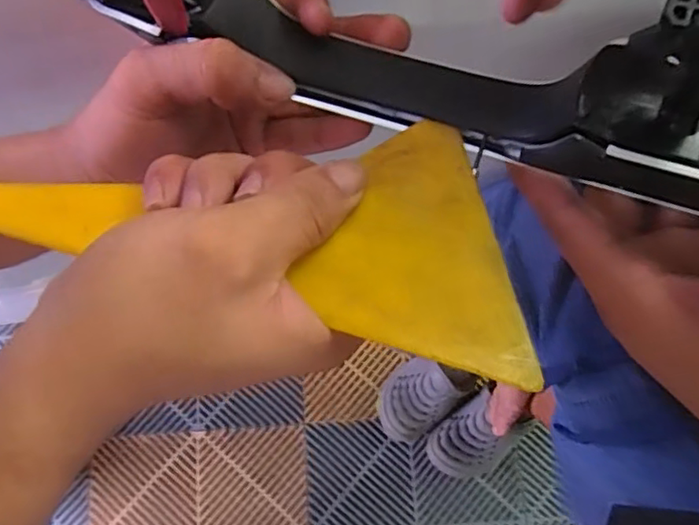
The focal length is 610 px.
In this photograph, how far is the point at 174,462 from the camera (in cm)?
111.3

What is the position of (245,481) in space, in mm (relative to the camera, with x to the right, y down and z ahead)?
(-190, 401, 1115)

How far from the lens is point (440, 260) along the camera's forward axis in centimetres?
20.5

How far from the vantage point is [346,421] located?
114.9 cm

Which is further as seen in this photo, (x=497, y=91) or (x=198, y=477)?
(x=198, y=477)

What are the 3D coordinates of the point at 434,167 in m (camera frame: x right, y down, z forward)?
(0.031, -0.035, 0.227)

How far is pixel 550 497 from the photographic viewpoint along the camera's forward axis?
3.657 ft

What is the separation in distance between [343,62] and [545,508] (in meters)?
1.07

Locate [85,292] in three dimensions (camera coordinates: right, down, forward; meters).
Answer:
(-0.075, 0.009, 0.173)

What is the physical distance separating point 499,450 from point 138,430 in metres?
0.66

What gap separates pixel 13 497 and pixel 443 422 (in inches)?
38.94

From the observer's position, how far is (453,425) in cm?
109.8

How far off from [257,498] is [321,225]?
1.02 metres

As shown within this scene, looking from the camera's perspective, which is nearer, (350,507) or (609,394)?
(609,394)

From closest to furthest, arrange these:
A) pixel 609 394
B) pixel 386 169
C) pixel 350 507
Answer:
pixel 386 169
pixel 609 394
pixel 350 507

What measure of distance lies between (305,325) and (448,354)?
0.147ft

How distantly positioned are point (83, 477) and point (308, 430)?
16.27 inches

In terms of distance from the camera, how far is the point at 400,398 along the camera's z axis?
110.7cm

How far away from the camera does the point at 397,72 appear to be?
0.813 feet

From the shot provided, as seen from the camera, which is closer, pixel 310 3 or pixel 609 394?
pixel 310 3

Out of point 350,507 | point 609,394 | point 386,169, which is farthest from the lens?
point 350,507

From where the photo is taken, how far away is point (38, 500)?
0.594 feet

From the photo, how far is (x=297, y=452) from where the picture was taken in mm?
1132
